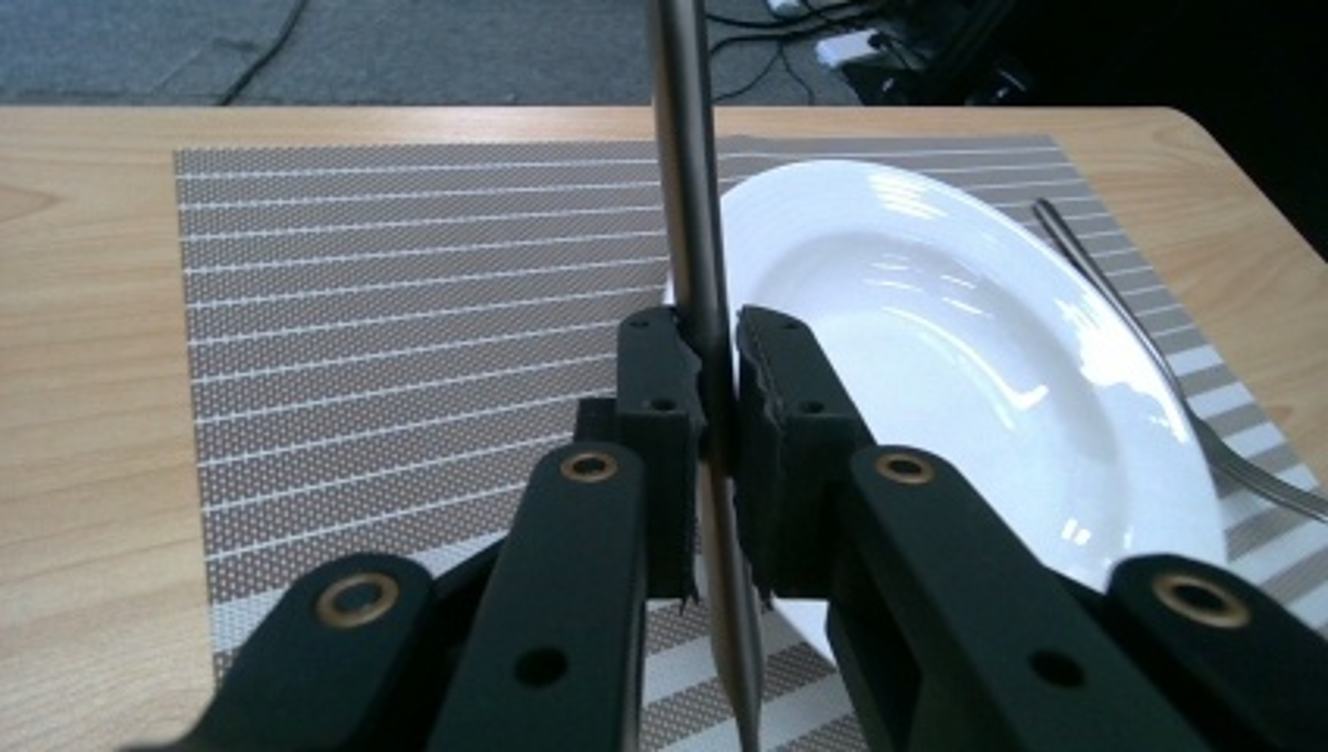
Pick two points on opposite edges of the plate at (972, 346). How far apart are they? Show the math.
Real span ≈ 20.7 cm
Opposite edges: (743, 181), (1223, 533)
Span in the image = sqrt((1223 - 743)^2 + (533 - 181)^2) = 595 px
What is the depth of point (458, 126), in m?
0.265
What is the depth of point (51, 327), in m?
0.183
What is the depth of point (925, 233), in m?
0.274
